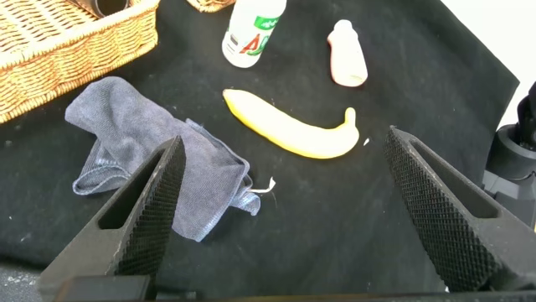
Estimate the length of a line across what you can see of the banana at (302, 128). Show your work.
Actual size ≈ 15.6 cm
Edges: (237, 118), (357, 137)
Apparent size = √((357 − 237)² + (137 − 118)²) = 121 px
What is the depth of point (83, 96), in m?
0.233
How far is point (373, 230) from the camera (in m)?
0.331
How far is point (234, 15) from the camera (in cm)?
29.9
